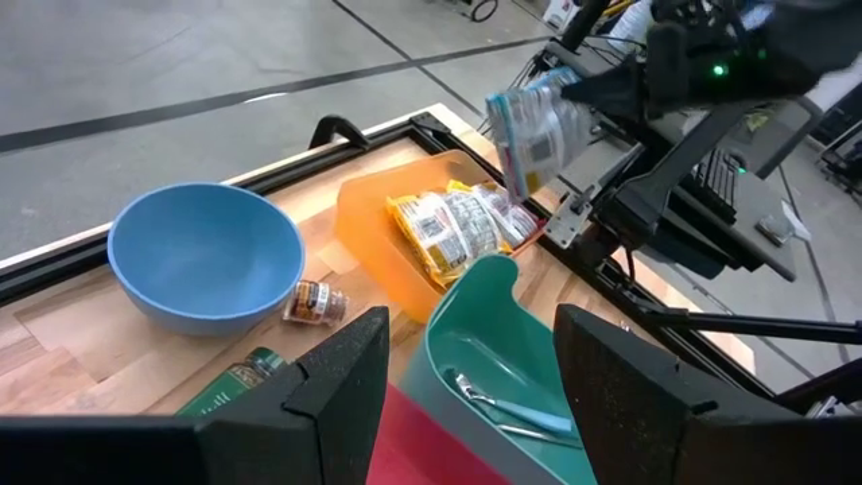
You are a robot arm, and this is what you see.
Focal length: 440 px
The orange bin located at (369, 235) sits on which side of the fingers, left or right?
Left
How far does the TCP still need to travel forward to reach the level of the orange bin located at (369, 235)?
Around 0.374 m
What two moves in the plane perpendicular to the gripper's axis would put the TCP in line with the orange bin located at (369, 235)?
Left 0.085 m; down 0.101 m
